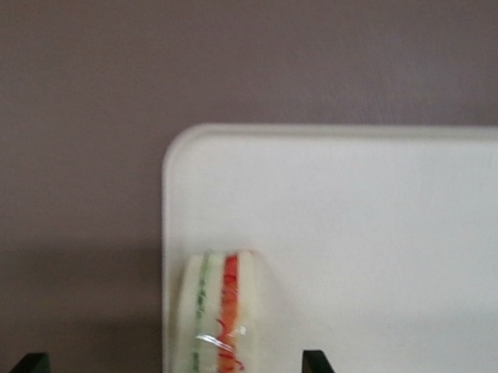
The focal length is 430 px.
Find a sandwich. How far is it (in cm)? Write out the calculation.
Location: (220, 354)
Edges: (171, 361), (254, 365)
Span in pixels = √((254 - 171)² + (365 - 361)²) = 83 px
Actual span ≈ 5.3 cm
Distance from the camera = focal length × actual span / span in pixels = 430 × 5.3 / 83 = 27.5 cm
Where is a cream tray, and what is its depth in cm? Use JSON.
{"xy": [406, 243], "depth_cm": 31.4}
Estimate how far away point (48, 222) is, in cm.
32.9
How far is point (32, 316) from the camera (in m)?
0.336
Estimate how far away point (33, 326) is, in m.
0.337
